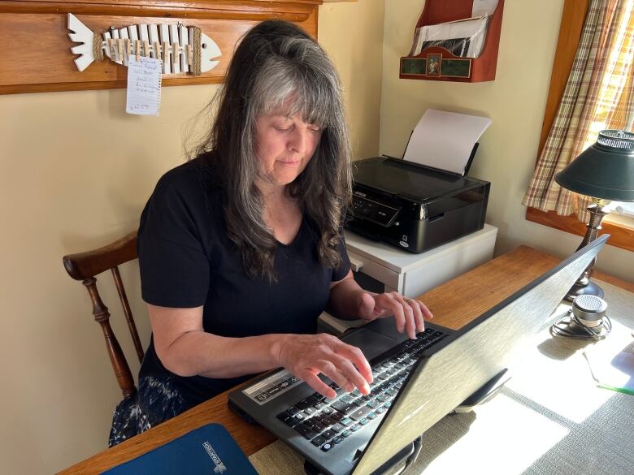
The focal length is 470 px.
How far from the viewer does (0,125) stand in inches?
45.8

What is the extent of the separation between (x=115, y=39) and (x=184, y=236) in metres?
0.65

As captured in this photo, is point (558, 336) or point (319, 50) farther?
point (558, 336)

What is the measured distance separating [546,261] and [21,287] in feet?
5.12

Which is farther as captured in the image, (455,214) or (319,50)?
(455,214)

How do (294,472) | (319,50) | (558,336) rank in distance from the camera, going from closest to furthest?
(294,472), (319,50), (558,336)

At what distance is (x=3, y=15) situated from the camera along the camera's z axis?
108 centimetres

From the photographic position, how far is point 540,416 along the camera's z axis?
880 mm

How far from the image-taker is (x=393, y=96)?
193cm

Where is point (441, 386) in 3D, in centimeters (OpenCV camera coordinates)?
(16, 19, 60)

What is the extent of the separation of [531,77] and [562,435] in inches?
43.6

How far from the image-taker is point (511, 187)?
5.36 feet

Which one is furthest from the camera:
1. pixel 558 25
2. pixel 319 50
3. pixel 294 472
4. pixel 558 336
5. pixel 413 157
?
pixel 413 157

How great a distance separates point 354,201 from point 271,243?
60 cm

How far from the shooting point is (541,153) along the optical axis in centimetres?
149

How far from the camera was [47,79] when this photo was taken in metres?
1.18

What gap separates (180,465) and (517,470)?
1.75ft

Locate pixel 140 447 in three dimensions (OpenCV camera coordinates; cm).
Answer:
(-29, 34, 77)

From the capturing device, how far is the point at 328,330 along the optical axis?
1528mm

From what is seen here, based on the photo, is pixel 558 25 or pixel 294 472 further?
pixel 558 25

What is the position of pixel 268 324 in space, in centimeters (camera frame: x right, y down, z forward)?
(-11, 19, 106)

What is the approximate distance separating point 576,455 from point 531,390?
6.5 inches

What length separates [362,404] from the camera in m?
0.79
